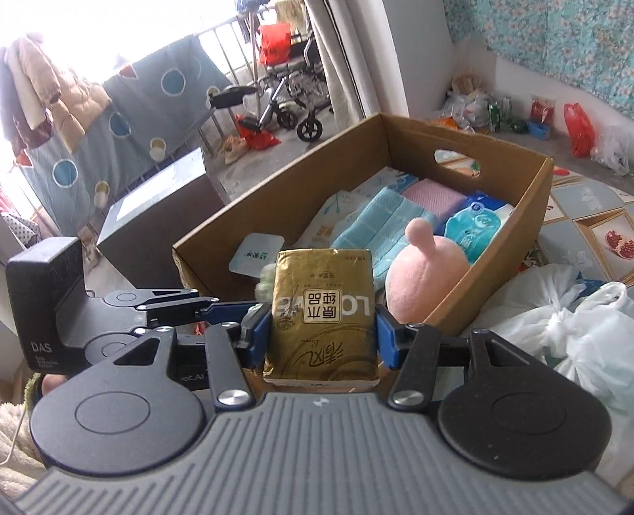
Estimate depth: the rectangular gold foil-wrapped tissue pack. Use centimeters. Answer: 12.0 cm from the camera.
